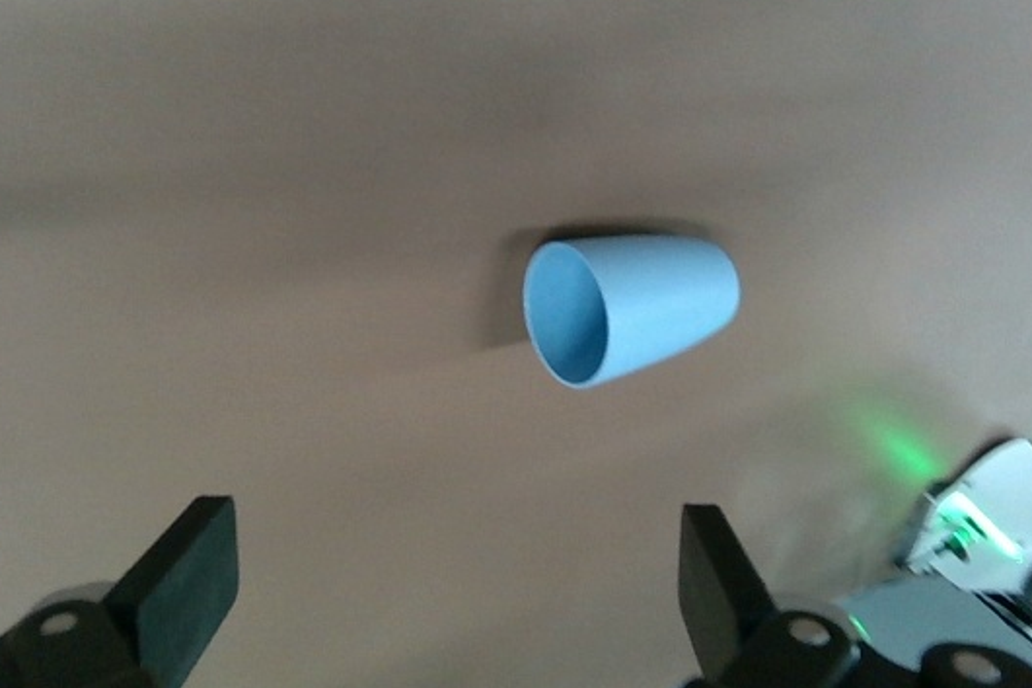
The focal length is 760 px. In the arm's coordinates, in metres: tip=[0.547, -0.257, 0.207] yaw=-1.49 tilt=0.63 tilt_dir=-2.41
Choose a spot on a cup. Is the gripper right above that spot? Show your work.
Cup: pixel (647, 306)
Spot straight below the gripper: (279, 163)
Offset right in the image ≈ 0.158 m
Offset up in the image ≈ -0.089 m
Image right, in the arm's axes = (cos(yaw), sin(yaw)) = (cos(-1.49), sin(-1.49)) = (0.081, -0.997)
Image up, in the arm's axes = (-sin(yaw), cos(yaw)) = (0.997, 0.081)
Move = offset right × image right + offset up × image up = 0.158 × (0.081, -0.997) + (-0.089) × (0.997, 0.081) = (-0.076, -0.165) m
Target = tip + move = (0.547, -0.257) + (-0.076, -0.165) = (0.471, -0.422) m
Length of the move = √((-0.076)² + (-0.165)²) = 0.182 m
Lined up (within 0.02 m)? 0.182 ≥ 0.02, so no
